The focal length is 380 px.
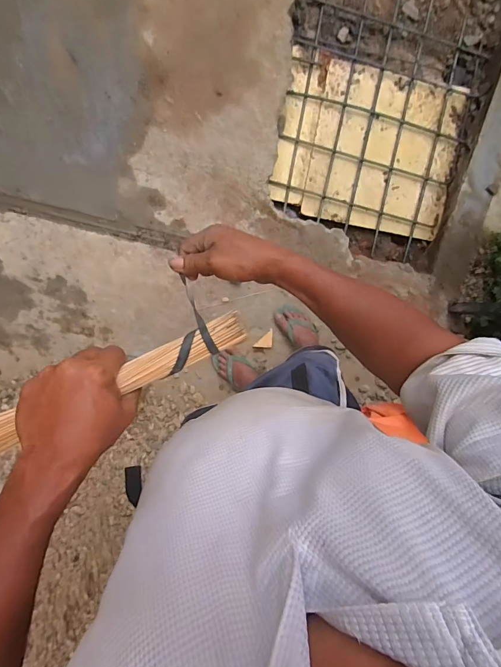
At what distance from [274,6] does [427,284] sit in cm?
110.1

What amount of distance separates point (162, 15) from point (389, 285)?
123.5 centimetres

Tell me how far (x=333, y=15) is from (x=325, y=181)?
603 mm

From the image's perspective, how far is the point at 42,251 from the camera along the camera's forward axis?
1.380 m

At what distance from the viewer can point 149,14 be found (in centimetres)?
134.8

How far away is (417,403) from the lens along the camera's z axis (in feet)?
1.152

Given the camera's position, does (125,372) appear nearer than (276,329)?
Yes

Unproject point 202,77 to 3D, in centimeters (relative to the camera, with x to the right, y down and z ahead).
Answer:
(-16.5, -89.4, 135.5)

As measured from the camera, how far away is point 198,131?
4.515ft

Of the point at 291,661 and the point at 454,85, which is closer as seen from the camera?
the point at 291,661

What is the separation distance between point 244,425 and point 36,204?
1.358 metres

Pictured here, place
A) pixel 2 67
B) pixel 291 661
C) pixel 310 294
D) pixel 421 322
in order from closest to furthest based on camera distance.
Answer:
pixel 291 661 < pixel 421 322 < pixel 310 294 < pixel 2 67

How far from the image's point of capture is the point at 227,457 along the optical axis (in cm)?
34.2

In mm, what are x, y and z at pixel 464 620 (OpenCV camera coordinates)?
(88, 118, 150)

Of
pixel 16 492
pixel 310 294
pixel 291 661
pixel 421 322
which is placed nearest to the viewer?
pixel 291 661

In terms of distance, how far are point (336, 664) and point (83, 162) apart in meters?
1.567

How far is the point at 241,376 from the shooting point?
4.394 feet

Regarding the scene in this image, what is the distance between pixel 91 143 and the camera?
4.527 feet

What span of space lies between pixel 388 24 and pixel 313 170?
59.6 centimetres

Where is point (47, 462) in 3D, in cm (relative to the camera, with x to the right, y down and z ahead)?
(-17.4, 11.1, 33.2)

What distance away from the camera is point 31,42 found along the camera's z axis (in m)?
1.331

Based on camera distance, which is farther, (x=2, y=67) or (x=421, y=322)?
(x=2, y=67)

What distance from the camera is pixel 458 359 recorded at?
0.346 metres
